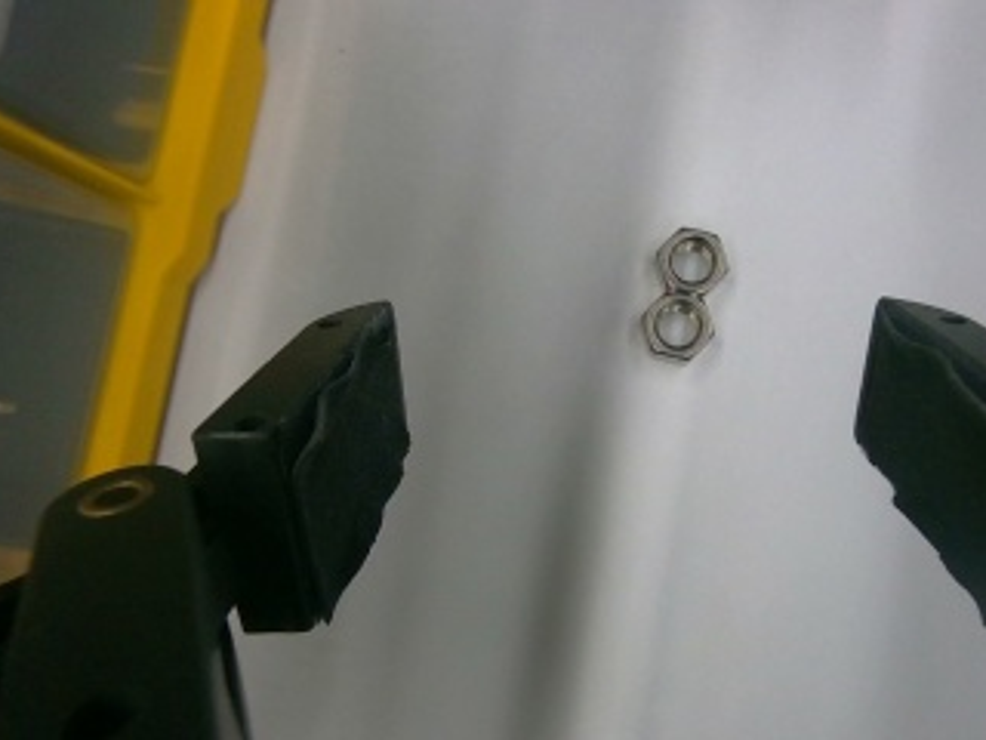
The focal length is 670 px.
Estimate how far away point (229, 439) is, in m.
0.071
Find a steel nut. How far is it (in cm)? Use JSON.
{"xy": [691, 254], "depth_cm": 22.3}
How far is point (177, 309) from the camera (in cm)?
21.6
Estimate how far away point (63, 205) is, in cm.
17.8
